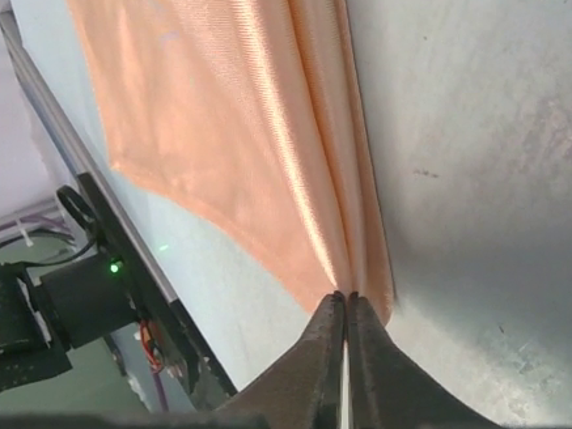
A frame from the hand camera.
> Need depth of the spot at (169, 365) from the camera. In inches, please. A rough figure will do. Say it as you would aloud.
eighteen inches
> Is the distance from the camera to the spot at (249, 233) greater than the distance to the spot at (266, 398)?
yep
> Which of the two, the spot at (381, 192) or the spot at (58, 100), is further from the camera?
the spot at (58, 100)
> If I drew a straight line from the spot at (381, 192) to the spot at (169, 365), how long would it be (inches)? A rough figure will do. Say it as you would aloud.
fifteen inches
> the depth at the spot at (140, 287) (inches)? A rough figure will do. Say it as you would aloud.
seventeen inches
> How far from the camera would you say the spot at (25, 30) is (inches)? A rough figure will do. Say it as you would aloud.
nineteen inches
